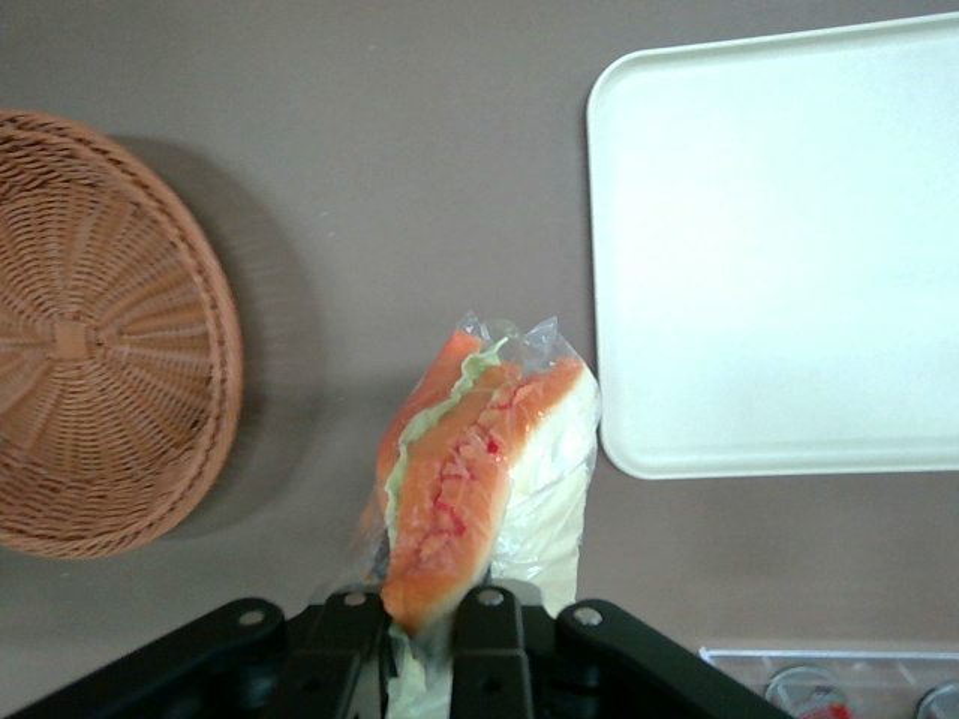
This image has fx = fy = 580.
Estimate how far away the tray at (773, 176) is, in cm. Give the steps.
Real span ~ 27.0 cm
Edge pixels: (771, 38), (786, 473)
Apparent span = sqrt((786 - 771)**2 + (473 - 38)**2) = 435 px
Distance from the camera = focal length * real span / apparent span = 580 * 27.0 / 435 = 36.0 cm
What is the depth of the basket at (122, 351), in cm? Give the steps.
Real span ~ 26.3 cm
Edge pixels: (121, 149), (121, 551)
Apparent span = 551 - 149 = 402 px
Distance from the camera = focal length * real span / apparent span = 580 * 26.3 / 402 = 37.9 cm
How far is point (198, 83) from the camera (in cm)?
38.8
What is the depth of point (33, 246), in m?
0.403
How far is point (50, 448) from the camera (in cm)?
43.4
